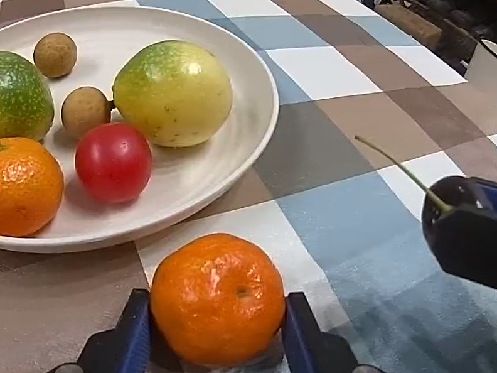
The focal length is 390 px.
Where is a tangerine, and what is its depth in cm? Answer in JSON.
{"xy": [219, 290], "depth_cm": 11.9}
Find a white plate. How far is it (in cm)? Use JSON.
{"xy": [191, 177], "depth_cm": 19.8}
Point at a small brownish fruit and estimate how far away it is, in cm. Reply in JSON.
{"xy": [55, 54], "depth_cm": 22.9}
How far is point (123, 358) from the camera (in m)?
0.086
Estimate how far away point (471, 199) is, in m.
0.080
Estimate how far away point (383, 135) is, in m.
0.248
